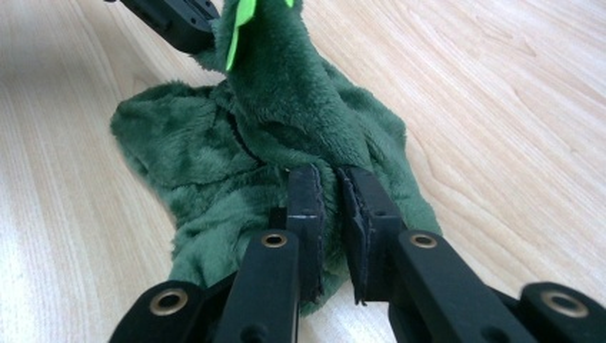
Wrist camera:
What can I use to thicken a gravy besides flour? Cornstarch mixed with cold water.
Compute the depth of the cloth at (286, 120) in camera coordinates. The cloth at (286, 120) appears at a camera distance of 4.4 inches.
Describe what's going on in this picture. A dark green, fuzzy piece of fabric with bright green trim lies bunched up on a light wood-grain surface. Black gripper fingers at the bottom are closed around part of it, and another black device is at its upper end.
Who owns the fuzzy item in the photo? The photo can't tell me that.
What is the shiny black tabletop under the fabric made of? The surface isn't black; it's a pale one with a wood-grain look.
